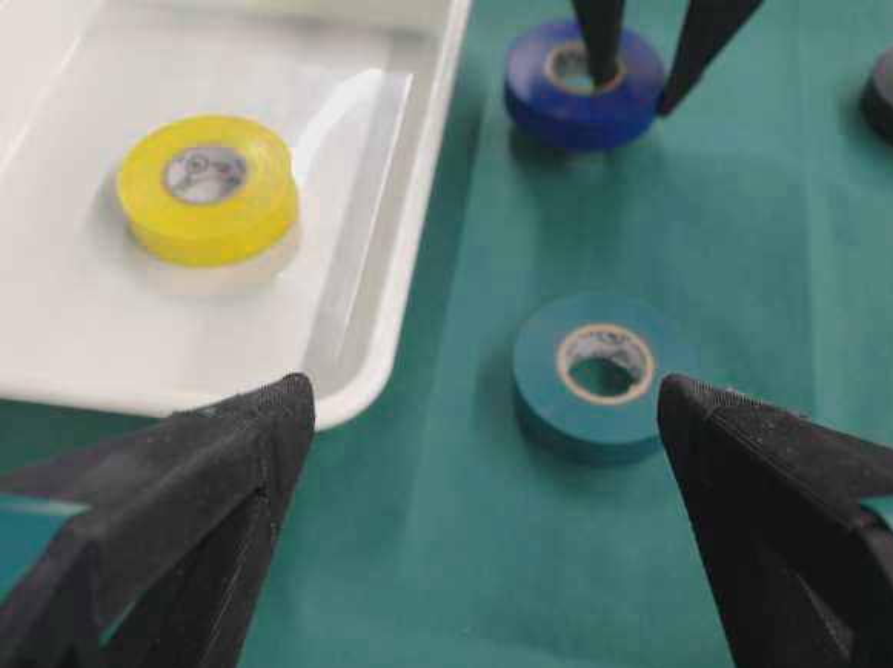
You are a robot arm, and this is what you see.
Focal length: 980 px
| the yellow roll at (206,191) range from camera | 426 mm. |
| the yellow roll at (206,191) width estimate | 71 mm. |
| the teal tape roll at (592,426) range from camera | 361 mm. |
